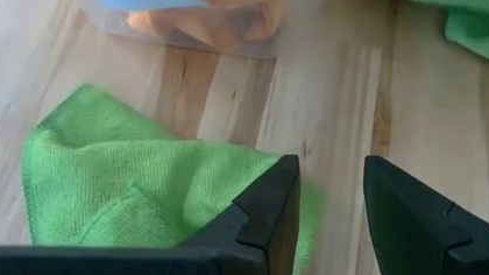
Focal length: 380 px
Operator: Suppose someone pokes the green towel at pixel column 129, row 187 so it slides right in the picture; does it go toward the centre or away from the centre of the frame?
1: away from the centre
2: toward the centre
Robot: 2
Operator: Which half of the photo should I crop off to remove the part of the green towel at pixel column 129, row 187, right or left?
1: right
2: left
Robot: 2
